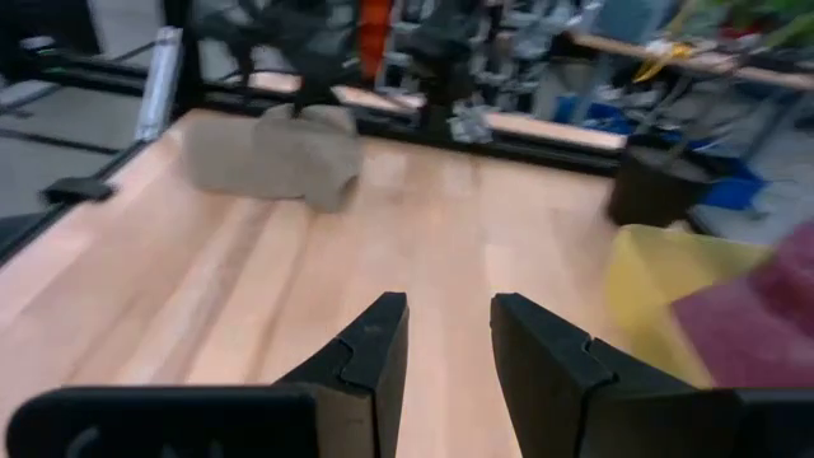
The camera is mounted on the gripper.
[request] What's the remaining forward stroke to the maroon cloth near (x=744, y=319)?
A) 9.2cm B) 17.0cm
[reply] B) 17.0cm
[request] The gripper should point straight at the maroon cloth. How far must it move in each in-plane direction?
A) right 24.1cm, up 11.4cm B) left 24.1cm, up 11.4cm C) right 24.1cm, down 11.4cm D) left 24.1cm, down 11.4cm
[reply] C) right 24.1cm, down 11.4cm
